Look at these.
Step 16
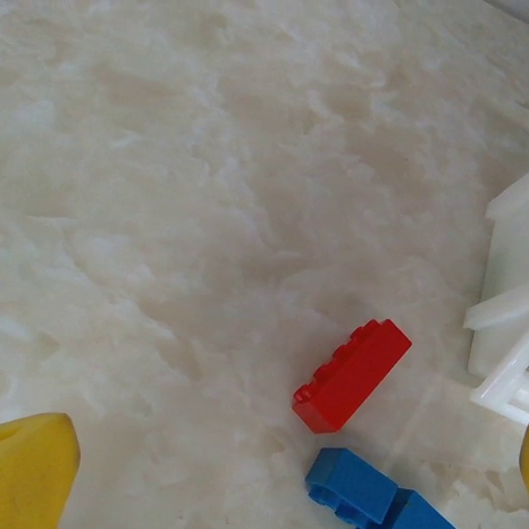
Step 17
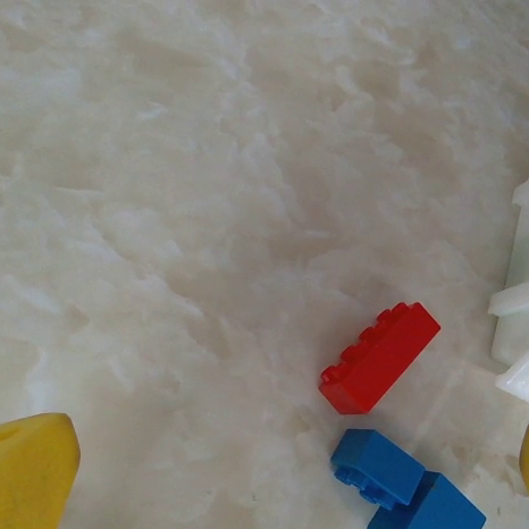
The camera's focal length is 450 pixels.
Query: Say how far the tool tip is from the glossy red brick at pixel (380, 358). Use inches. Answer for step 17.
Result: 5.2
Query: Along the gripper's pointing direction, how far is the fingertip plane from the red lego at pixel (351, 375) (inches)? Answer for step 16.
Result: 4.2
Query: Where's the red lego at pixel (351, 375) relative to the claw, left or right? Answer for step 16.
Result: right
